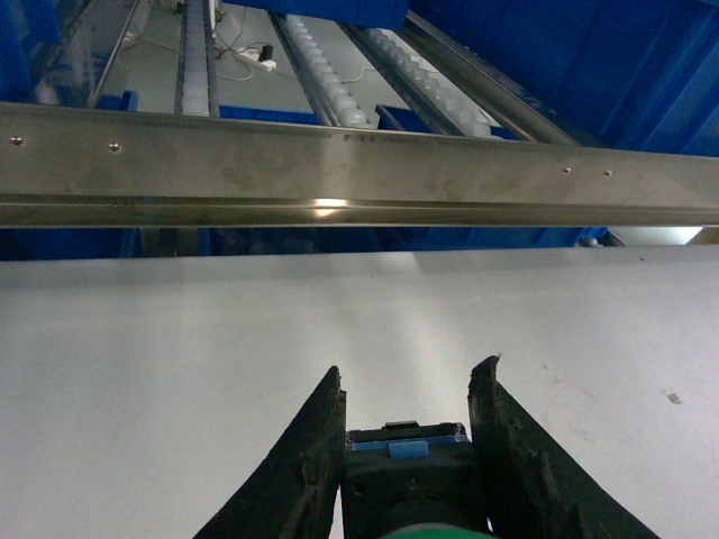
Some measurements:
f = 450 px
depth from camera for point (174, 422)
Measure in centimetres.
36 centimetres
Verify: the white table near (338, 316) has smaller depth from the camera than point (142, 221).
no
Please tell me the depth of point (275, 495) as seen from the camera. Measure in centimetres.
6 centimetres
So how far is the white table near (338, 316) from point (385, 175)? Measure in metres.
0.15 metres
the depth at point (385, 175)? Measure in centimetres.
40 centimetres
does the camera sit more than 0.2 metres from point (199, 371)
yes
